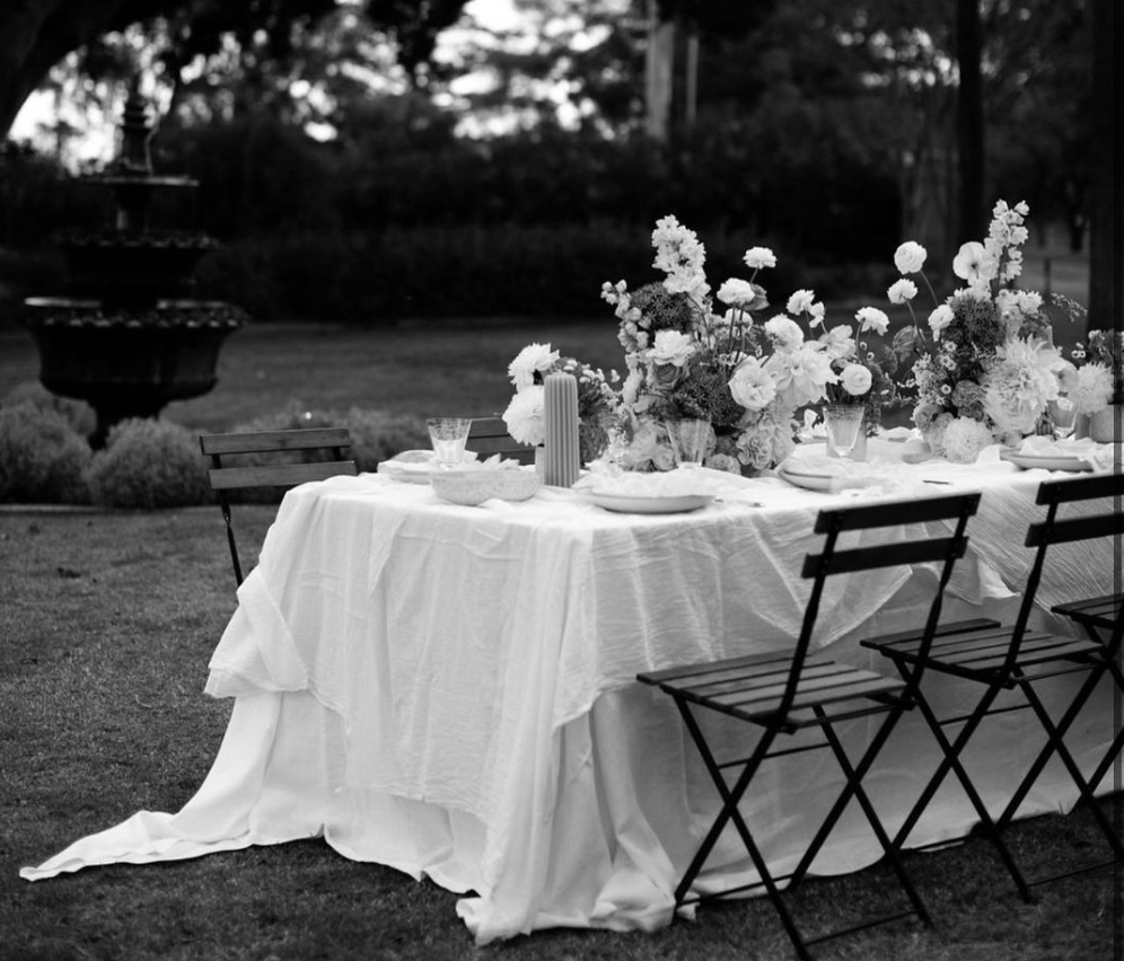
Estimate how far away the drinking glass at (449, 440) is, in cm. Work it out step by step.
Edges: (449, 417), (449, 467)
Physical size ≈ 14.5 cm
Size in the image = 467 − 417 = 50 px
Focal length ≈ 1730 px
Distance from the camera = focal length × physical size / size in the image = 1730 × 14.5 / 50 = 501.7 cm
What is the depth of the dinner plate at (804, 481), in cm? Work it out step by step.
Edges: (779, 476), (835, 483)
Physical size ≈ 16.3 cm
Size in the image = √((835 − 779)² + (483 − 476)²) = 56 px
Distance from the camera = focal length × physical size / size in the image = 1730 × 16.3 / 56 = 503.6 cm
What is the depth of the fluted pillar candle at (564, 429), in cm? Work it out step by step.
Edges: (562, 371), (562, 487)
Physical size ≈ 33.6 cm
Size in the image = 487 − 371 = 116 px
Distance from the camera = focal length × physical size / size in the image = 1730 × 33.6 / 116 = 501.1 cm
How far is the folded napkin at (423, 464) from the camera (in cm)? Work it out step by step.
Edges: (378, 463), (481, 463)
Physical size ≈ 30.8 cm
Size in the image = 481 − 378 = 103 px
Distance from the camera = focal length × physical size / size in the image = 1730 × 30.8 / 103 = 517.3 cm
